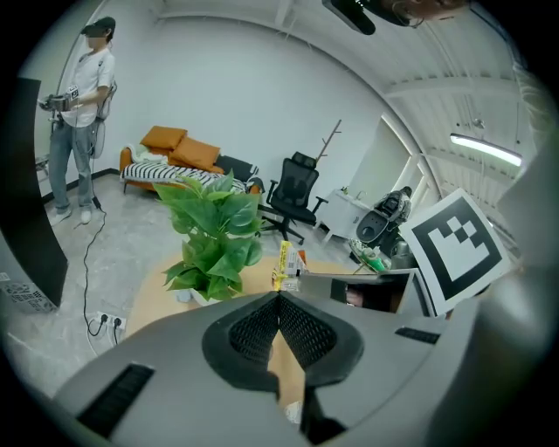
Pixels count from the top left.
depth of the surface at (346, 211)
I need it in m. Answer in JSON. Answer: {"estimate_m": 1.92}
How far away from the viewer does the surface at (263, 286) sit? I need it in m. Answer in JSON. Answer: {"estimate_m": 0.43}
Depth-wise, the surface at (229, 116) or the surface at (286, 261): which comes first? Answer in JSON. Answer: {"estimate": "surface at (286, 261)"}
